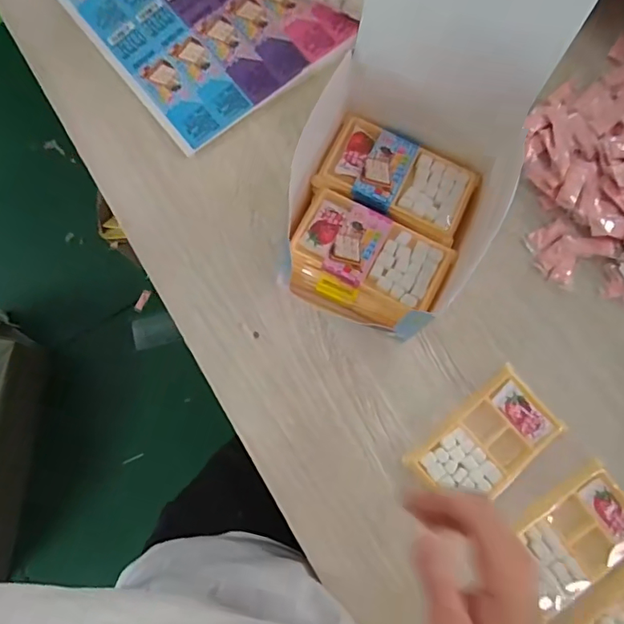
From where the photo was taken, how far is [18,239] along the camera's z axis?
1.24m

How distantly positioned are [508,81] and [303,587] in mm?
431

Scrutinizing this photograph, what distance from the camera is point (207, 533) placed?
499mm

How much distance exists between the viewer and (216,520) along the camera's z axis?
0.51 m

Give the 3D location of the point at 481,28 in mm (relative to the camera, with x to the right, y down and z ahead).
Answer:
(123, -206, 357)

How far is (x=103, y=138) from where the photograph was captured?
526mm

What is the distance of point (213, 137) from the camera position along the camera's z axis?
531 mm

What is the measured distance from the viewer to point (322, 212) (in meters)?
0.44

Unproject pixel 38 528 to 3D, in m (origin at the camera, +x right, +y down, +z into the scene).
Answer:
(-0.568, 0.452, 1.024)

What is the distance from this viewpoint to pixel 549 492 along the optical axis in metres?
0.45

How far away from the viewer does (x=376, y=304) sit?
0.43 m

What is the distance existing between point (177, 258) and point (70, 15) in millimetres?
319

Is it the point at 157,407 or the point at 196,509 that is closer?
the point at 196,509

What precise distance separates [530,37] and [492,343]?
260mm

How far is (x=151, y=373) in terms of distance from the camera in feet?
3.77

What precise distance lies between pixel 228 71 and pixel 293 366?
1.094 ft

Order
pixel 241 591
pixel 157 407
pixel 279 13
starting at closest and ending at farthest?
pixel 241 591 → pixel 279 13 → pixel 157 407

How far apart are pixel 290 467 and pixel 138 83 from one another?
443 millimetres

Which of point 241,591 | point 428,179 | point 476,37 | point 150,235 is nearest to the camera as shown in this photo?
point 476,37

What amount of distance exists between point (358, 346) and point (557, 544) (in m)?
0.25

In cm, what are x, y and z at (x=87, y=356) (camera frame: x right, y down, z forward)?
(-52.9, 10.5, 115.7)

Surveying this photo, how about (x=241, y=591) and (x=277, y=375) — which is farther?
(x=277, y=375)

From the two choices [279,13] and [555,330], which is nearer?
[555,330]
